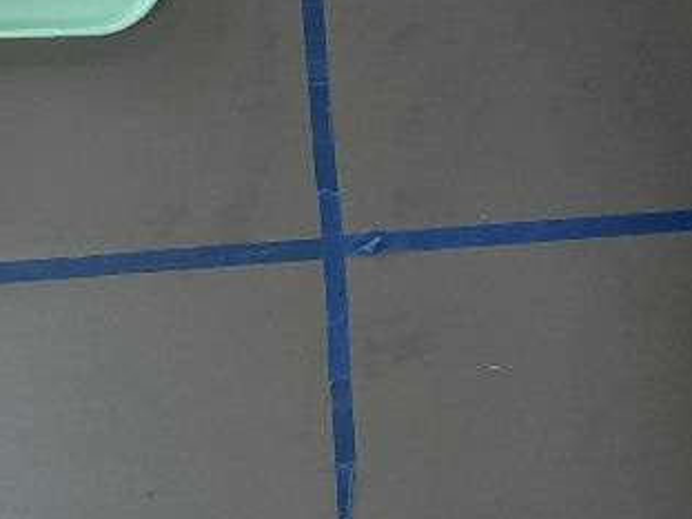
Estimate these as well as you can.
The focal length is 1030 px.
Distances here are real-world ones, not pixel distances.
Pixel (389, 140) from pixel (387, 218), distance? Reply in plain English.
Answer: Around 3.6 cm.
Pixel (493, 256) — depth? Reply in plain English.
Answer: I'd estimate 49.8 cm.
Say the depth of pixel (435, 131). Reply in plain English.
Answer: I'd say 49.1 cm.
